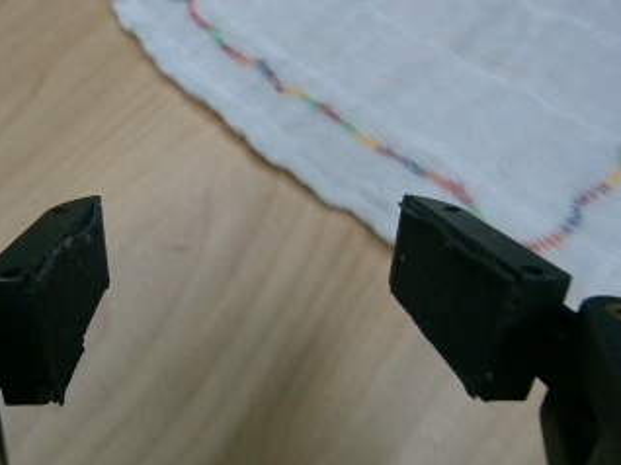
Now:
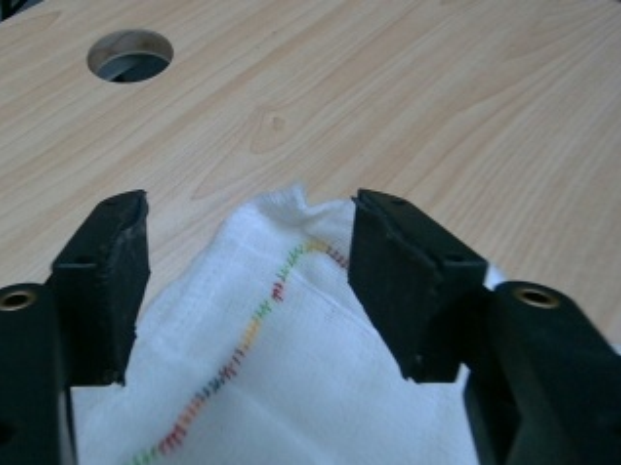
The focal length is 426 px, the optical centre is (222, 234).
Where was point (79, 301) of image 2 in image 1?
on the gripper
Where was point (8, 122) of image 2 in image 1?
out of view
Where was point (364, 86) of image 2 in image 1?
out of view
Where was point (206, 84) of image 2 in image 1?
out of view
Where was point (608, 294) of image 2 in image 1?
out of view
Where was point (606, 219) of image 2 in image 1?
out of view
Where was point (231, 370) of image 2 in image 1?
out of view
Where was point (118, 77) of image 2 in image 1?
out of view
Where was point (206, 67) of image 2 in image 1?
out of view
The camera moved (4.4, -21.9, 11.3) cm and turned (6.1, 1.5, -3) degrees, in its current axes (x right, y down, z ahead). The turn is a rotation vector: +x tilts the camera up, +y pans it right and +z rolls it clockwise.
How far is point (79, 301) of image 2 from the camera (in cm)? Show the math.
Match in image 1: it moves with the camera, so can't triangulate
Estimated depth ≈ 7.7 cm
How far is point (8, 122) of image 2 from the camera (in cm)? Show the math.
Match in image 1: out of view, so can't triangulate
Estimated depth ≈ 21.7 cm
